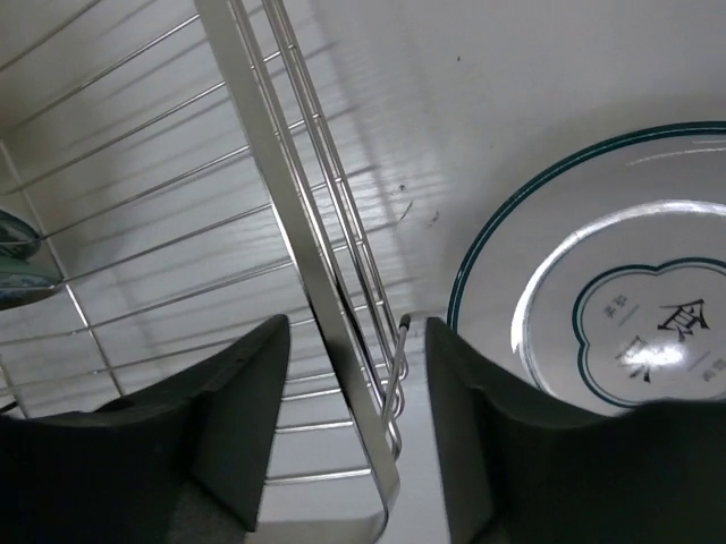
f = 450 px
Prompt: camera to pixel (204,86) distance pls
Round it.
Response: 23 cm

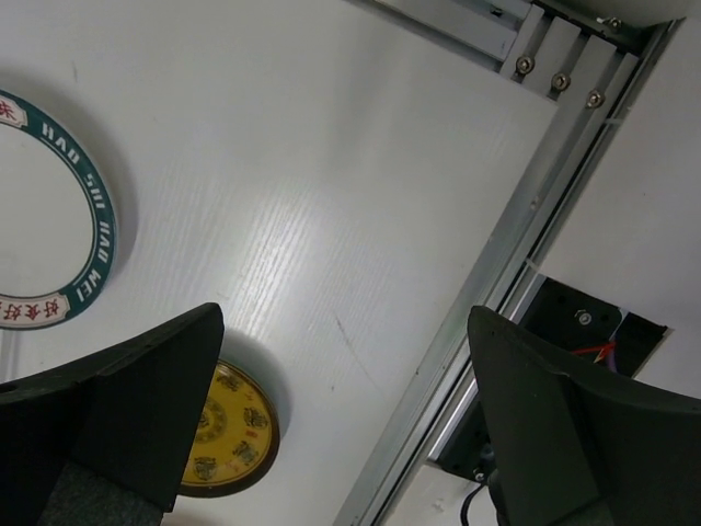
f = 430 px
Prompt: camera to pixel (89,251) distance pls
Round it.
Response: 32 cm

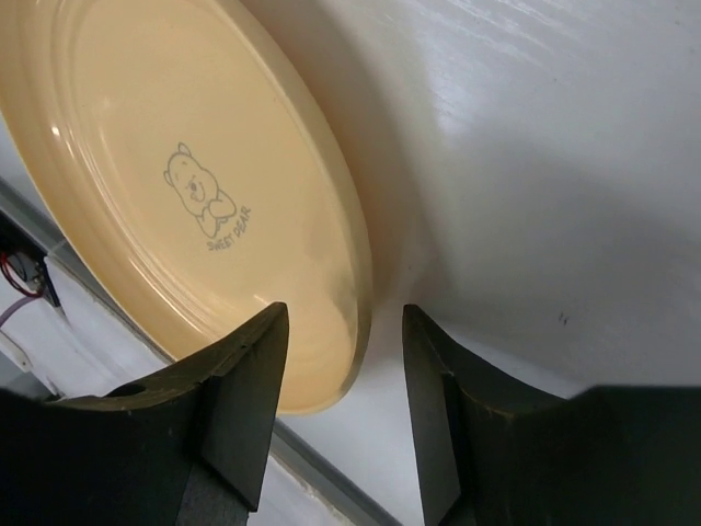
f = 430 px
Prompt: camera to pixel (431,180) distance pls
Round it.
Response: 12 cm

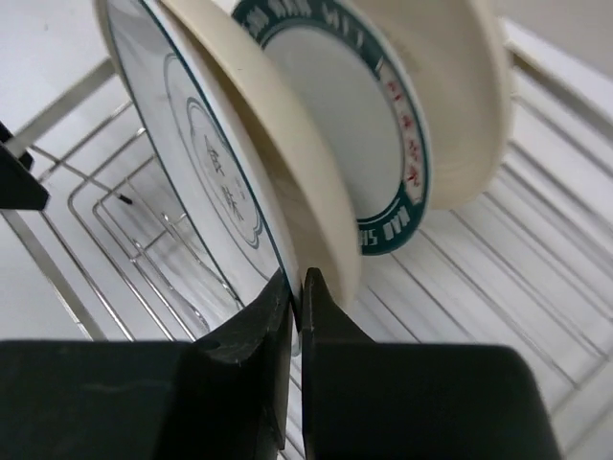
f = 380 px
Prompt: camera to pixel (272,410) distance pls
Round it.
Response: 7 cm

